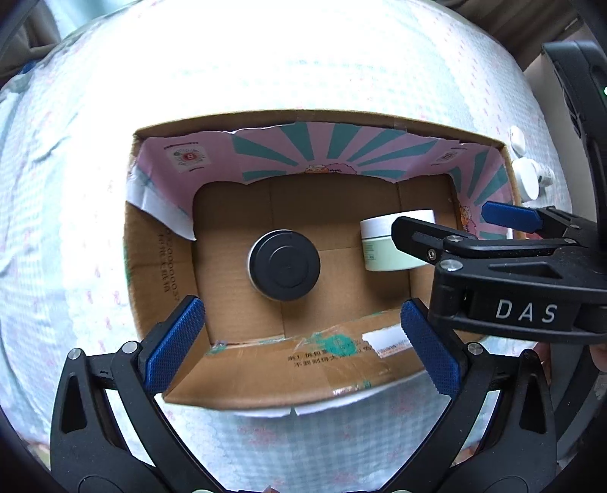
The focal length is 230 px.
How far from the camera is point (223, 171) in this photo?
0.580 ft

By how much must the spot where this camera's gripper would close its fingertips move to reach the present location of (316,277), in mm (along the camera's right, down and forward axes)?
(10, -1, 39)

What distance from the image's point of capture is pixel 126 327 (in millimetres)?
179

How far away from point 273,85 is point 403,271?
24.9 cm

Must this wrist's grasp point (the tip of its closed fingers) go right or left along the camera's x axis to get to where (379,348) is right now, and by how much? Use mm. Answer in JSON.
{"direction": "right", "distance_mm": 55}

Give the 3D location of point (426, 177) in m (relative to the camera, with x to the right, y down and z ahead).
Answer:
(0.141, -0.062, 0.237)

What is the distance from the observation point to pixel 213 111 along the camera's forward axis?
8.40 inches

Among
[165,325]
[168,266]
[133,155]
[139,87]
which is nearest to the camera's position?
[165,325]

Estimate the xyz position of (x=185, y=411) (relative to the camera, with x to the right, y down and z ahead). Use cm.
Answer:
(-13.2, 20.1, 17.7)

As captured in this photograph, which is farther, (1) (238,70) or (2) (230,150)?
(1) (238,70)

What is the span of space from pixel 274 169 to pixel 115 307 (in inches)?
8.70

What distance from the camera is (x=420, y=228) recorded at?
0.100 metres

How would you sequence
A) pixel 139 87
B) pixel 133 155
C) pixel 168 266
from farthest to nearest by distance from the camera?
pixel 139 87, pixel 168 266, pixel 133 155

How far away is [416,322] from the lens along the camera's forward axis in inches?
3.49

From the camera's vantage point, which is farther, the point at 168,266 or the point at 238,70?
the point at 238,70

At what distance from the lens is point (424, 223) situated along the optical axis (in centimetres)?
10.0

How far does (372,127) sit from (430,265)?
168mm

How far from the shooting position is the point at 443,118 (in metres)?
0.255

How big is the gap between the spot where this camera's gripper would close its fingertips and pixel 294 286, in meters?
0.034

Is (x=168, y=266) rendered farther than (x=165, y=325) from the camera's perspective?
Yes

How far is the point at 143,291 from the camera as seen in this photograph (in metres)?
0.112

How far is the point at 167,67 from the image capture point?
209 millimetres

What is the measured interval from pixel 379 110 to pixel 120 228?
0.317 m

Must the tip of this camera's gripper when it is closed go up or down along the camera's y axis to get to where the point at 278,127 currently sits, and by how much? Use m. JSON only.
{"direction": "up", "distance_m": 0.098}

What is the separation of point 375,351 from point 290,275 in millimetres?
84

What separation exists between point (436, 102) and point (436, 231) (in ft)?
0.919

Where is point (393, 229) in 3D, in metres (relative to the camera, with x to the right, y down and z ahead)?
(0.047, -0.001, 0.118)
